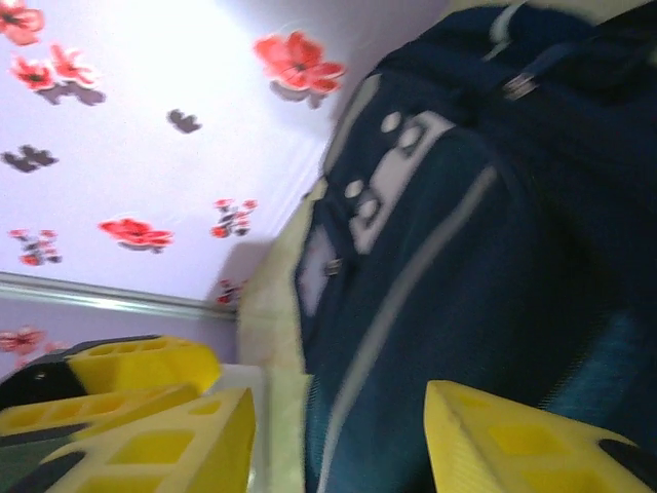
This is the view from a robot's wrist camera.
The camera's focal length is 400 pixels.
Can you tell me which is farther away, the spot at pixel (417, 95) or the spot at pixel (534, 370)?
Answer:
the spot at pixel (417, 95)
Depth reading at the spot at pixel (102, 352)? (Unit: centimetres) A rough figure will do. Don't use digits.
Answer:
eighteen centimetres
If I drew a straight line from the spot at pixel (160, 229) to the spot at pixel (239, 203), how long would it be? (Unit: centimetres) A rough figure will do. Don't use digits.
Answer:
sixteen centimetres
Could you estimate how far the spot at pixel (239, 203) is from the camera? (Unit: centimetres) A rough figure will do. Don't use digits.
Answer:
sixty-eight centimetres
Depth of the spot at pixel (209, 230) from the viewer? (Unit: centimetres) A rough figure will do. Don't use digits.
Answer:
seventy-three centimetres
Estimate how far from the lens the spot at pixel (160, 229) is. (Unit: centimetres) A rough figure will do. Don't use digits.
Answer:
seventy-one centimetres
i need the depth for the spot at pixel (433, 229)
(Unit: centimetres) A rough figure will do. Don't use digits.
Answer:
twenty-two centimetres
